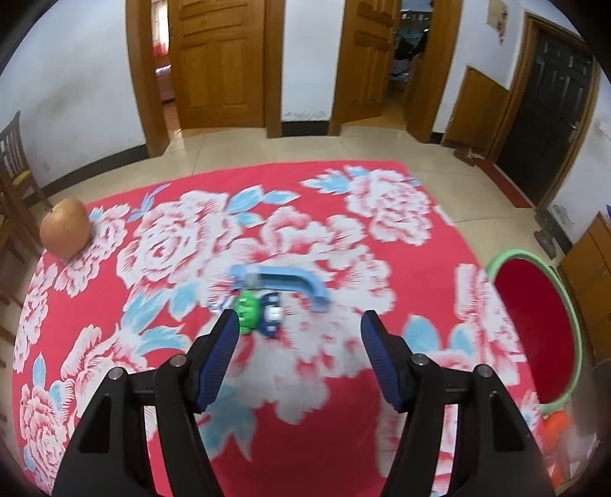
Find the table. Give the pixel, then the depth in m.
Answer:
(344, 432), 0.112 m

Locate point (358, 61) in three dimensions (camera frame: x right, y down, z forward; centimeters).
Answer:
(45.0, -155.3, 139.3)

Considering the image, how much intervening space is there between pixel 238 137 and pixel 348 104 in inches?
38.36

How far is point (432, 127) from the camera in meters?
1.652

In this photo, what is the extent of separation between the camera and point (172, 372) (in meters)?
0.064

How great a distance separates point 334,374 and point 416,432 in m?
0.100

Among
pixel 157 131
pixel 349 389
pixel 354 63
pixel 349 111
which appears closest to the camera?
pixel 349 389

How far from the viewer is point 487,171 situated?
1.634 metres

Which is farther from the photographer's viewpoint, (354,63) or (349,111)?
(349,111)

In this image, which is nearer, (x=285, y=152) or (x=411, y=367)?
(x=411, y=367)

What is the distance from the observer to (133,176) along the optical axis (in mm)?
1212

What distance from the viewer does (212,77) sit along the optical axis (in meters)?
1.298

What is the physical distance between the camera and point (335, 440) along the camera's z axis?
4.27 inches

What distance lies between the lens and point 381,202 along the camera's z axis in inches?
9.86

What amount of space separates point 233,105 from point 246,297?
72.10 inches

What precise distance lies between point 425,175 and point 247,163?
45.70 inches

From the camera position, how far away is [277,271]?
0.165 m

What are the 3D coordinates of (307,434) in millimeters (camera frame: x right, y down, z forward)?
(3, 109, 111)
